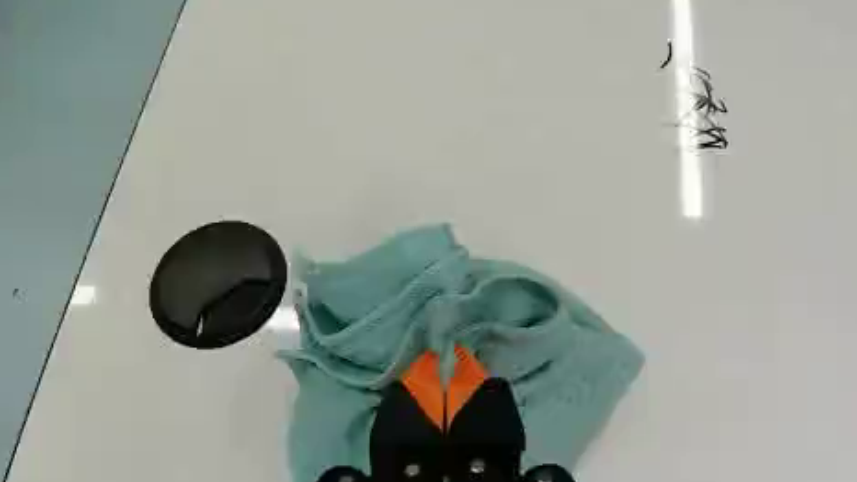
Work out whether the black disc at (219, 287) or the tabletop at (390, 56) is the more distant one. tabletop
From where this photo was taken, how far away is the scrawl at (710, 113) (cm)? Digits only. 33.1
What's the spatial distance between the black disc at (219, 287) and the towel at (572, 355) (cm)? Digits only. 22.4
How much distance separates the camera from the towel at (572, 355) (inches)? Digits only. 8.4
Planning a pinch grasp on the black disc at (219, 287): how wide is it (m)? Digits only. 0.091
